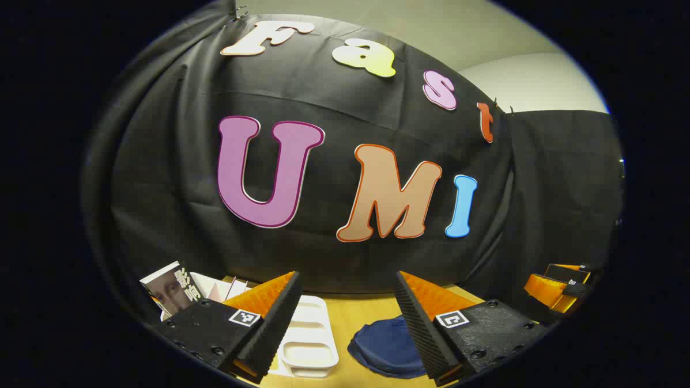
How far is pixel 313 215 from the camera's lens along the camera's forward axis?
49.2 centimetres

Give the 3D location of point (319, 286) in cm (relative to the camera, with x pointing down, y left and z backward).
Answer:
(37.2, 9.2, -57.5)

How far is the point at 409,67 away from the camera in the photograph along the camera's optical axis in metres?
0.50

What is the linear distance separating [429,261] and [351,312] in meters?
0.37

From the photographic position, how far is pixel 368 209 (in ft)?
1.69

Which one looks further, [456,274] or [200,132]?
[456,274]

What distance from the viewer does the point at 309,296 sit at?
1.180 ft

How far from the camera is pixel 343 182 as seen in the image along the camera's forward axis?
0.49 meters

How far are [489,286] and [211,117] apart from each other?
141.7 cm

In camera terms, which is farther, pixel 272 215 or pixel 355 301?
pixel 355 301

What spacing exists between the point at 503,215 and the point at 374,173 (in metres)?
0.76

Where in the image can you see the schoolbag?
[388, 347]

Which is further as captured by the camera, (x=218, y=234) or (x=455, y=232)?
(x=455, y=232)

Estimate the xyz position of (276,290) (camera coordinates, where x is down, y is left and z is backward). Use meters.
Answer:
(0.076, 0.047, -0.105)

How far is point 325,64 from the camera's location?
16.90 inches

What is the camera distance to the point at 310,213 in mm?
489

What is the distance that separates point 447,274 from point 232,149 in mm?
953

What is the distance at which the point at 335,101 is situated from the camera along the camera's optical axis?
0.45m
